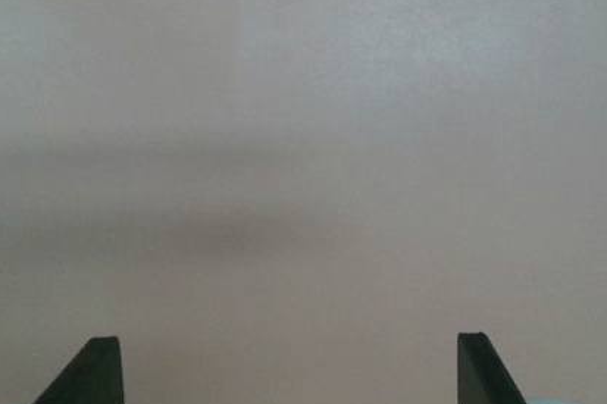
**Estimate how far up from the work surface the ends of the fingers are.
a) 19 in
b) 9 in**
a

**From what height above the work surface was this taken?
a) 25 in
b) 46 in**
a

